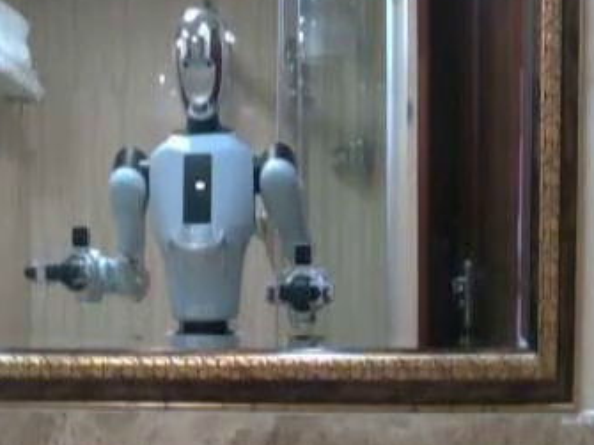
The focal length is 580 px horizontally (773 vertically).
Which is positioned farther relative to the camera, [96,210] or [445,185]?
[96,210]

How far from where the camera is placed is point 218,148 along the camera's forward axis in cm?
147.1

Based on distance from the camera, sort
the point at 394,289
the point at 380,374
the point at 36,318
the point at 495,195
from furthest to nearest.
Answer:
the point at 36,318 > the point at 394,289 > the point at 495,195 > the point at 380,374

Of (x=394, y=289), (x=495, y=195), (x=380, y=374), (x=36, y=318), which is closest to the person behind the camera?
(x=380, y=374)

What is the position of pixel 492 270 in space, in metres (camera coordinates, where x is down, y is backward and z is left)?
(0.094, -1.498, -0.491)

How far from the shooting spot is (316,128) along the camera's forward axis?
3000 millimetres

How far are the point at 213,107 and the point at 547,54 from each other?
98.1cm

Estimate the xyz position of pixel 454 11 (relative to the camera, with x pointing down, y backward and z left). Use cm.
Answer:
(-45.1, -173.6, -45.0)

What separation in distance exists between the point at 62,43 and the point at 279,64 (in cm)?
111.2

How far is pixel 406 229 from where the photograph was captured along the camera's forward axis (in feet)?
6.96

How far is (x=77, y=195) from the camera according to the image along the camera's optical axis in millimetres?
2849

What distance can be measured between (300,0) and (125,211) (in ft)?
4.34

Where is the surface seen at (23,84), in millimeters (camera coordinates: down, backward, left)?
(-479, -2623, 1265)

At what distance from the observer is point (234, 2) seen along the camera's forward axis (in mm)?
2768

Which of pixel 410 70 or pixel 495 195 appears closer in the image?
pixel 495 195

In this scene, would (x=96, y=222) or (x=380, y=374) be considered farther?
(x=96, y=222)

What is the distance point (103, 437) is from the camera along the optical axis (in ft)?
2.25

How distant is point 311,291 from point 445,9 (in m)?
0.88

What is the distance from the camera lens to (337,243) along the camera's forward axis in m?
2.96

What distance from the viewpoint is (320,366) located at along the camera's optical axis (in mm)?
675

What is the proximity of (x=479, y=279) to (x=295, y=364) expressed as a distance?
1.03 metres

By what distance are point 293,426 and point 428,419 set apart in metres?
0.16

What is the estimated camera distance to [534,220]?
0.64 metres
